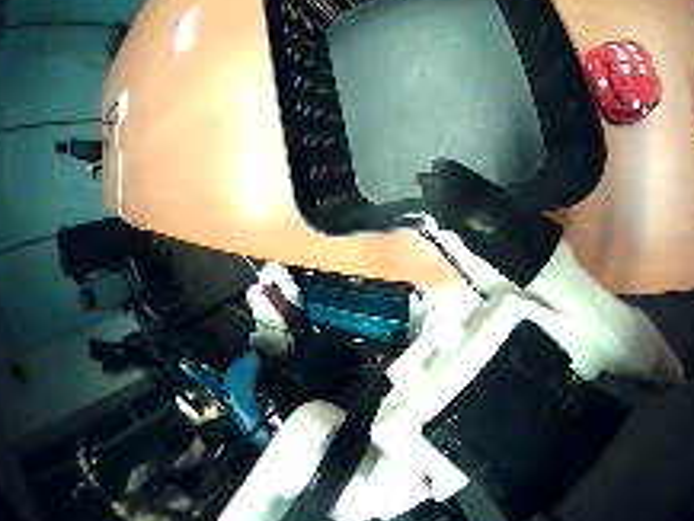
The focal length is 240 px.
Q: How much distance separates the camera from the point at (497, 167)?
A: about 254mm
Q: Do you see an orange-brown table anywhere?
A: yes
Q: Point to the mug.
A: mug not visible
